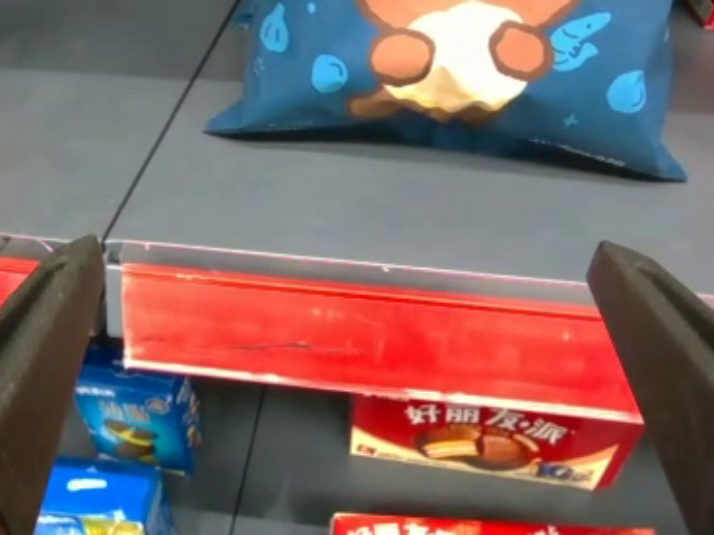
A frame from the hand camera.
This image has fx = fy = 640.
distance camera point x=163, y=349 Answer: 23.6 cm
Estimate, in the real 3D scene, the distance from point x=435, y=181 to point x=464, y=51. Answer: 5.5 cm
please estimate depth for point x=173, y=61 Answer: 36.4 cm
